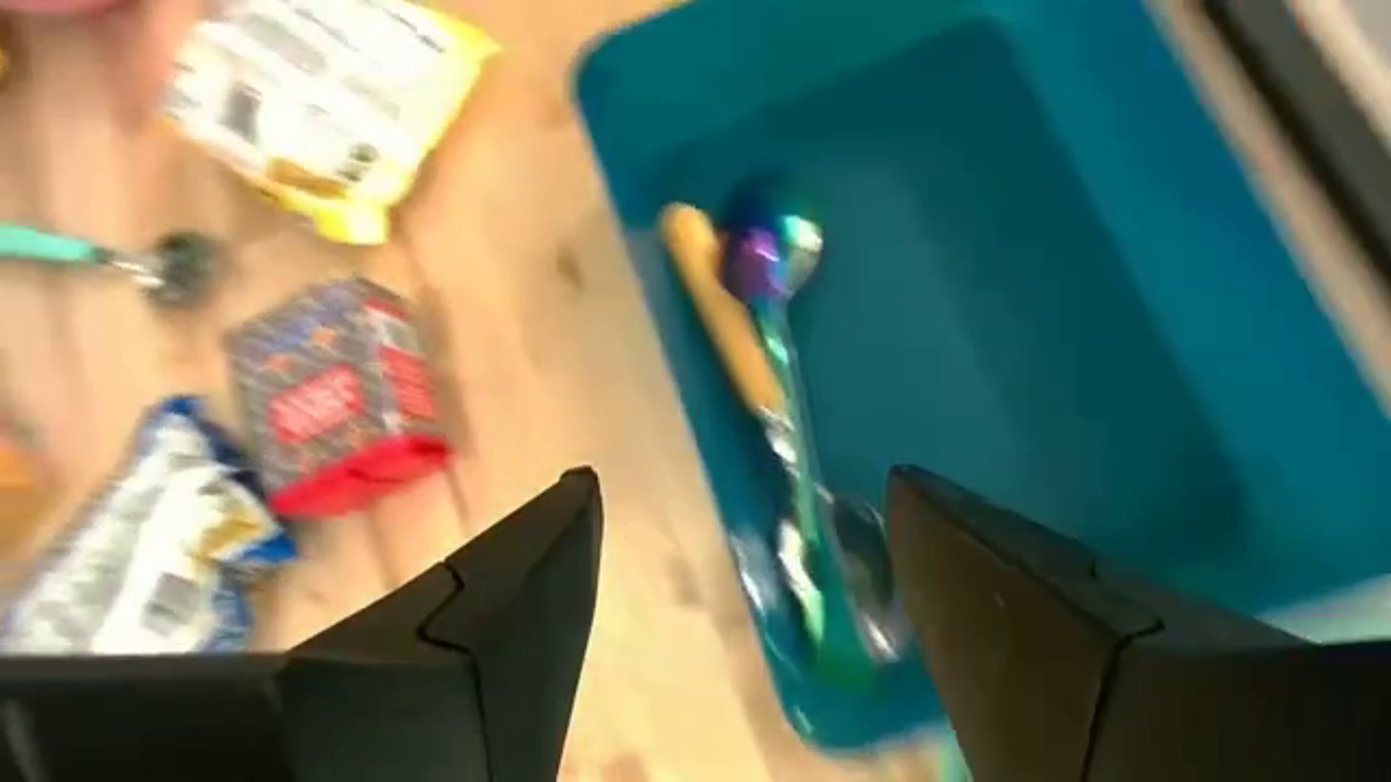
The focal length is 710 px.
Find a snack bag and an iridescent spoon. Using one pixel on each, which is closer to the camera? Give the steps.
Snack bag: pixel (133, 589), depth ≈ 29.0 cm
Iridescent spoon: pixel (833, 550), depth ≈ 25.6 cm
Comparison: 25.6 < 29.0
Closer to the camera: iridescent spoon
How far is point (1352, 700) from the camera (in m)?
0.043
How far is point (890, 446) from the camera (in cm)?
27.7
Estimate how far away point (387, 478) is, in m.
0.288
